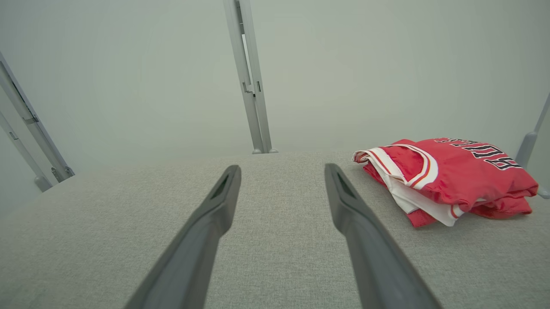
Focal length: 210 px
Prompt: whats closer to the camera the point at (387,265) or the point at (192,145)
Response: the point at (387,265)

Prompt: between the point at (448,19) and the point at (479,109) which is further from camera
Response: the point at (479,109)

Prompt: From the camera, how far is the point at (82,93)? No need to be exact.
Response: around 84 centimeters

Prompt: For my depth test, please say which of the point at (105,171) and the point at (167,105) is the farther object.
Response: the point at (167,105)

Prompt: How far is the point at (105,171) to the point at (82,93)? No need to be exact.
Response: around 51 centimeters

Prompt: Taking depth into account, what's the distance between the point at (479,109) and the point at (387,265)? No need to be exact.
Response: around 91 centimeters

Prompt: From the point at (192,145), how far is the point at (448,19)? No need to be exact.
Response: around 97 centimeters

